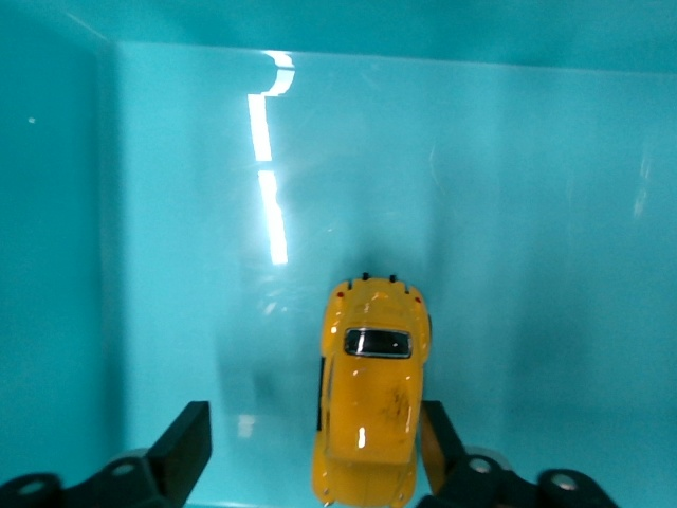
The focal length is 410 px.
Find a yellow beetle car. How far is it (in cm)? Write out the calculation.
Pixel: (377, 320)
Endpoints: (320, 387), (421, 394)
Size in the image = √((421 − 320)² + (394 − 387)²) = 101 px
Real size ≈ 3.8 cm
Depth = focal length × real size ÷ size in the image = 410 × 3.8 ÷ 101 = 15.4 cm
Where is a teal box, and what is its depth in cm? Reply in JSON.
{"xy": [213, 161], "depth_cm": 18.2}
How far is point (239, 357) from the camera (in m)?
0.197
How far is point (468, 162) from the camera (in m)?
0.177
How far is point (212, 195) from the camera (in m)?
0.185
